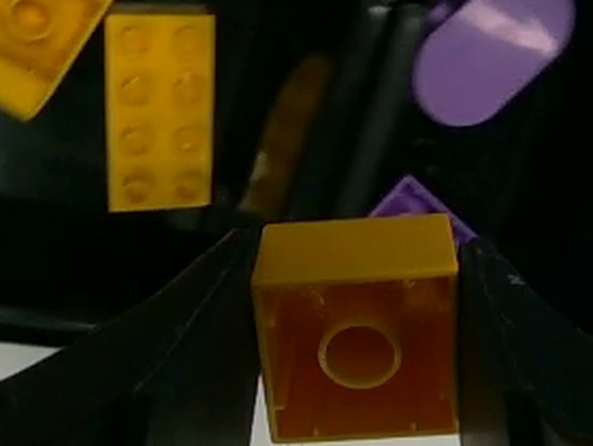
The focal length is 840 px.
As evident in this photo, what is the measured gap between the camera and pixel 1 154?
0.908ft

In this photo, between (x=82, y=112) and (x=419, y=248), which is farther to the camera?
(x=82, y=112)

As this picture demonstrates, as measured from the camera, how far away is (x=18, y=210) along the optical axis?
0.935 ft

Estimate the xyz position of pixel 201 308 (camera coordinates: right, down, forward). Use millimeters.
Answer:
(-12, 10, 108)

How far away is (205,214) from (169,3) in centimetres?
7.4

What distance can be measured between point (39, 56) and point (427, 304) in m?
0.161

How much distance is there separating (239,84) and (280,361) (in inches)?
6.56

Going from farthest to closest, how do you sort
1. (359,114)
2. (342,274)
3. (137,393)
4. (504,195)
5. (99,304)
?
(504,195) → (99,304) → (359,114) → (342,274) → (137,393)

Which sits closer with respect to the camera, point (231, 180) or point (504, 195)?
point (231, 180)

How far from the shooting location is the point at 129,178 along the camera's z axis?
26.7cm

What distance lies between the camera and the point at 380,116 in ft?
0.716

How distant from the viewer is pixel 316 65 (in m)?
0.225

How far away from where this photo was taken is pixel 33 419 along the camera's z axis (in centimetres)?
7.3

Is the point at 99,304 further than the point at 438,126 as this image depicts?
No

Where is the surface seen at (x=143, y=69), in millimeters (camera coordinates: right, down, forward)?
(-46, -47, 255)

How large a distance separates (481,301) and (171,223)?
8.00 inches

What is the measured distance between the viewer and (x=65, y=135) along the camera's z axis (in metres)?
0.280

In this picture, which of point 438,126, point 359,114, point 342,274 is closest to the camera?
point 342,274

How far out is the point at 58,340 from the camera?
0.262m

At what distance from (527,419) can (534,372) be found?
0.015 meters

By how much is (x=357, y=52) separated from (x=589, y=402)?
14.9 cm

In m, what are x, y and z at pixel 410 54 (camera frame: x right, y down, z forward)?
(0.030, -0.044, 0.214)

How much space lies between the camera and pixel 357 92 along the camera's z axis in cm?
21.5
